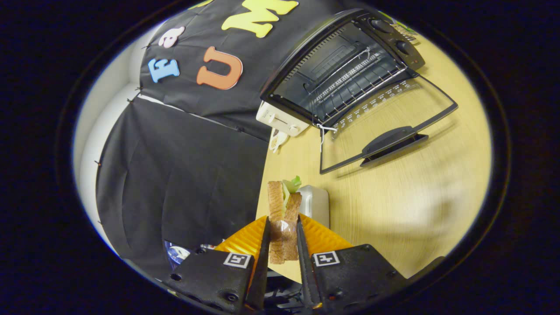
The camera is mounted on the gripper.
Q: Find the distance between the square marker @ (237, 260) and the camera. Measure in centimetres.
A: Approximately 5.7 cm.
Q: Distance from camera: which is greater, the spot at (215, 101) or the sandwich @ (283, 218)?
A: The spot at (215, 101).
